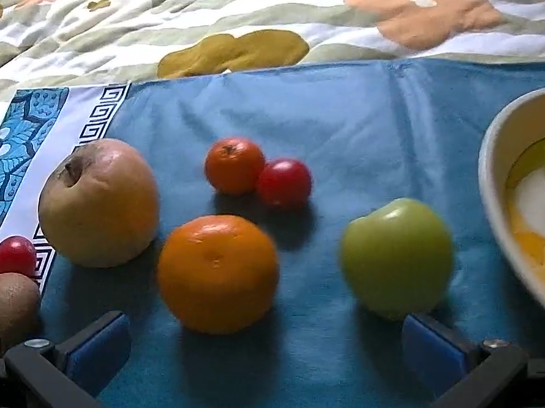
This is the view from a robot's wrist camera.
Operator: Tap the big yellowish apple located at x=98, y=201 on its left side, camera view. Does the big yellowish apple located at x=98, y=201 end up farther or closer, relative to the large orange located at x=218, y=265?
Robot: closer
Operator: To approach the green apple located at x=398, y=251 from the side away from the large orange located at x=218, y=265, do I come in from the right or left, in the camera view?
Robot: right
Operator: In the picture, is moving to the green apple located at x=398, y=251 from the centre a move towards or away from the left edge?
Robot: away from
